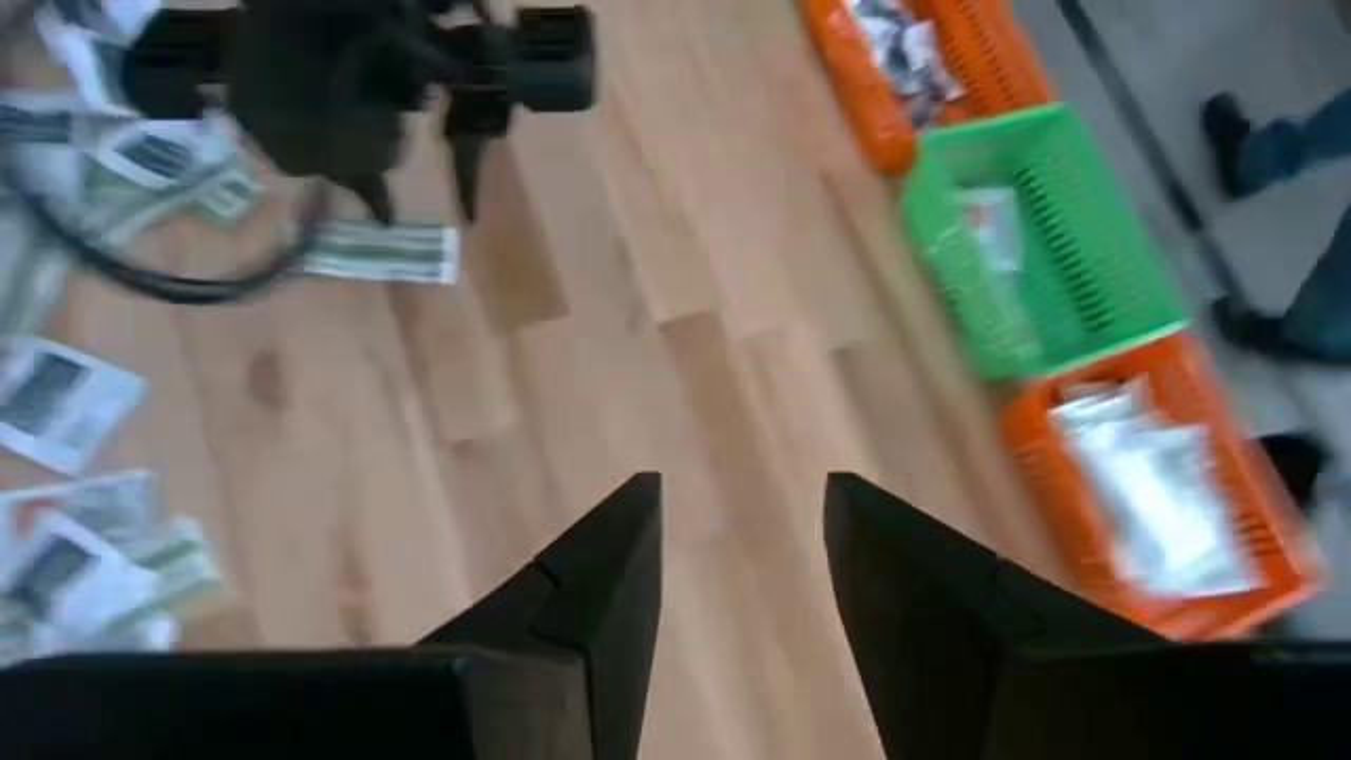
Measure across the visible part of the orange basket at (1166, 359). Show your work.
True size: about 12.1 cm
Edges: (1062, 548), (1256, 450)
Size in pixels = sqrt((1256 - 1062)^2 + (548 - 450)^2) = 217 px
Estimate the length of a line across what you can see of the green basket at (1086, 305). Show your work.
True size: about 11.7 cm
Edges: (942, 286), (1121, 196)
Size in pixels = sqrt((1121 - 942)^2 + (286 - 196)^2) = 200 px
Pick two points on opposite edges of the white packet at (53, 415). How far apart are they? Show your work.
True size: about 5.1 cm
Edges: (34, 461), (81, 352)
Size in pixels = sqrt((81 - 34)^2 + (461 - 352)^2) = 119 px
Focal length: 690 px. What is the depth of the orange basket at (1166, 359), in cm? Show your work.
Distance = focal length * true size / size in pixels = 690 * 12.1 / 217 = 38.5 cm
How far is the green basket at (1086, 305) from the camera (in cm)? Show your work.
Distance = focal length * true size / size in pixels = 690 * 11.7 / 200 = 40.4 cm
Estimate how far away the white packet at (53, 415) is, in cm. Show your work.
Distance = focal length * true size / size in pixels = 690 * 5.1 / 119 = 29.6 cm
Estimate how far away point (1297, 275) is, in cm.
166.1
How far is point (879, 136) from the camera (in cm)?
41.7
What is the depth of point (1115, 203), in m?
0.400
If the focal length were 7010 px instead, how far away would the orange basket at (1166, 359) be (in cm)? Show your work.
Distance = focal length * true size / size in pixels = 7010 * 12.1 / 217 = 390.9 cm
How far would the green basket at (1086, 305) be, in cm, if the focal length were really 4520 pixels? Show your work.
Distance = focal length * true size / size in pixels = 4520 * 11.7 / 200 = 264.4 cm
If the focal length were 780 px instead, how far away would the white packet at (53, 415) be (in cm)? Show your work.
Distance = focal length * true size / size in pixels = 780 * 5.1 / 119 = 33.4 cm
